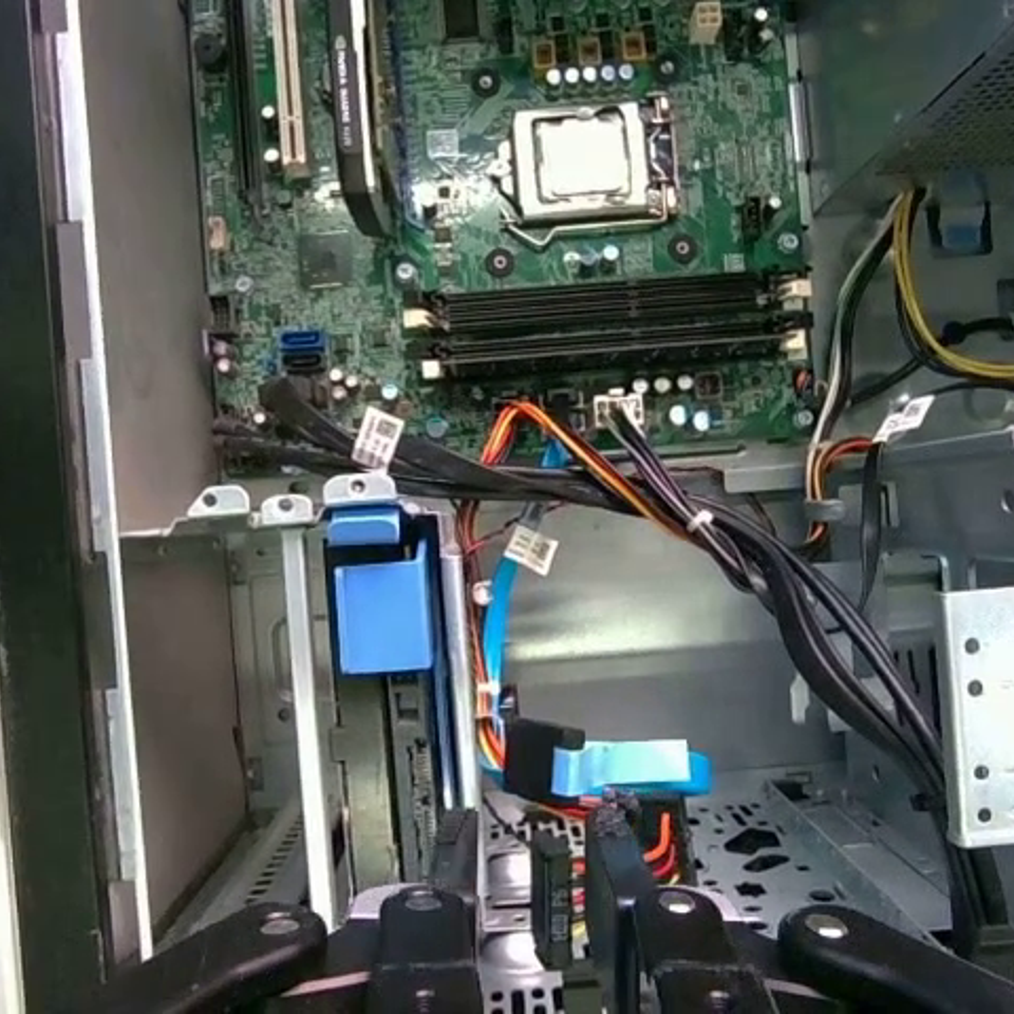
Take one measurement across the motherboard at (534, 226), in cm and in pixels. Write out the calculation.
True size: about 24.4 cm
Edges: (205, 226), (803, 226)
Apparent size = 803 - 205 = 598 px
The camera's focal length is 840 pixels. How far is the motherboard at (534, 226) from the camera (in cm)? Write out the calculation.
Distance = focal length * true size / apparent size = 840 * 24.4 / 598 = 34.3 cm
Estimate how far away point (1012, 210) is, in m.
0.35
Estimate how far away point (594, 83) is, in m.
0.34
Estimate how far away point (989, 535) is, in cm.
23.0
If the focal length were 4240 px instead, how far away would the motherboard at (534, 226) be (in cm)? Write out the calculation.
Distance = focal length * true size / apparent size = 4240 * 24.4 / 598 = 173.0 cm
